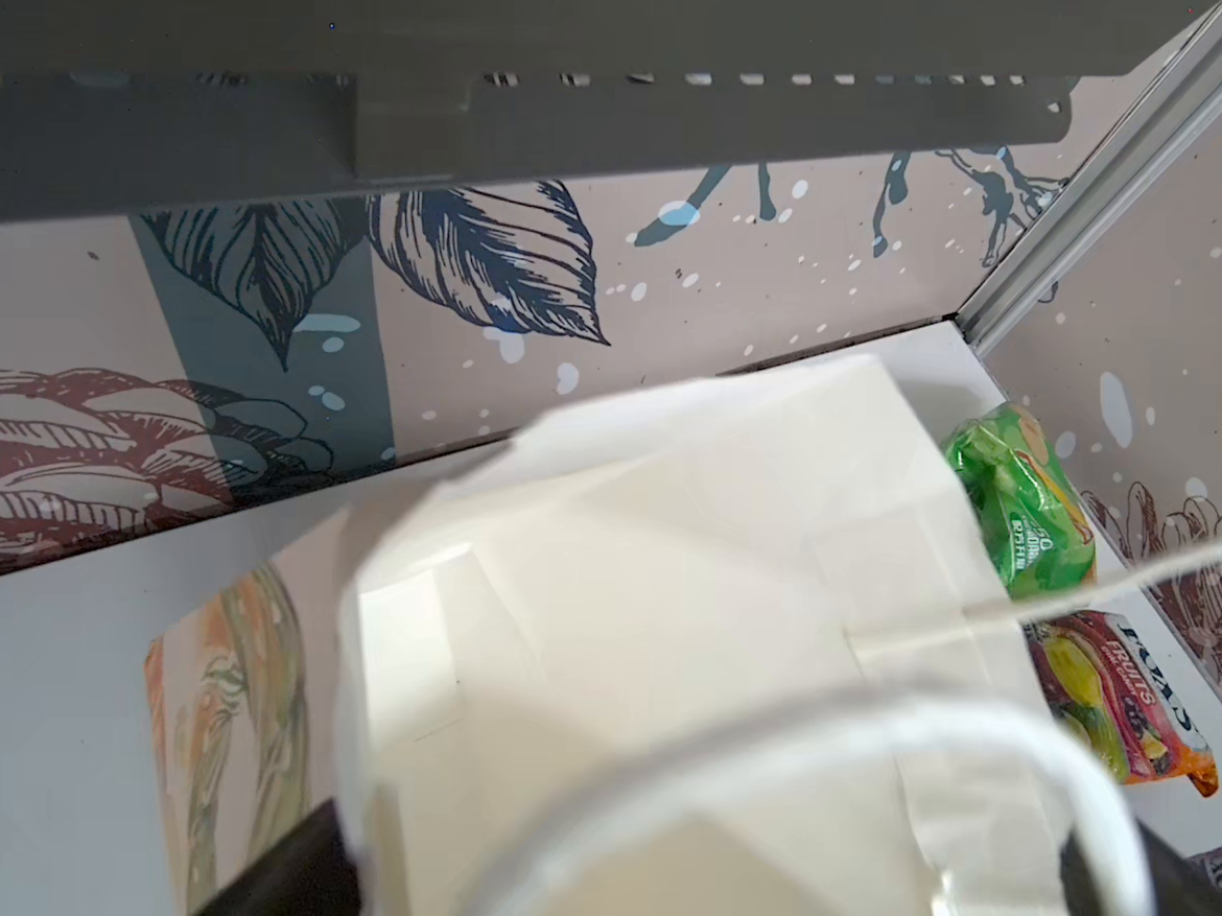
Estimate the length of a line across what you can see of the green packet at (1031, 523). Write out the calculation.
Physical size ≈ 12.6 cm
Endpoints: (982, 416), (1062, 589)
Apparent size = √((1062 − 982)² + (589 − 416)²) = 191 px
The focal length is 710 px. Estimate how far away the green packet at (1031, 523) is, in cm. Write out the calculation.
Depth = focal length × physical size ÷ apparent size = 710 × 12.6 ÷ 191 = 46.8 cm
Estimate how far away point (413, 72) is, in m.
0.094
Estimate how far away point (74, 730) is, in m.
0.317
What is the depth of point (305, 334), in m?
0.347
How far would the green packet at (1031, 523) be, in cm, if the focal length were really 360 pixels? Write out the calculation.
Depth = focal length × physical size ÷ apparent size = 360 × 12.6 ÷ 191 = 23.7 cm
